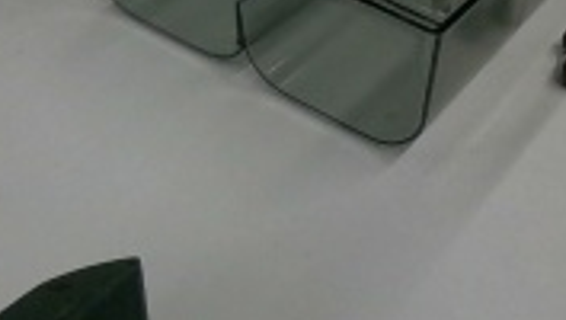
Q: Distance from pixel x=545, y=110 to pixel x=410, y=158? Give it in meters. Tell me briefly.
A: Going straight from pixel x=410, y=158 to pixel x=545, y=110 covers 0.051 m.
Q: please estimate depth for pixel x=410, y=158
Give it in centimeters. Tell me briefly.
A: The distance from the camera to pixel x=410, y=158 is 20.1 cm.
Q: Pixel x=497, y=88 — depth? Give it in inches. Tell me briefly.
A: Pixel x=497, y=88 appears at a camera distance of 8.7 in.
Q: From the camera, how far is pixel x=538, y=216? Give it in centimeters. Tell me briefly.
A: Seen from the camera, pixel x=538, y=216 lies at a depth of 18.5 cm.
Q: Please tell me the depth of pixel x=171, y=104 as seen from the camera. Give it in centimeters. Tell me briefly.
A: From the lens, pixel x=171, y=104 is about 21.8 cm away.
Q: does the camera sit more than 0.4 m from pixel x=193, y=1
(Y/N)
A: N
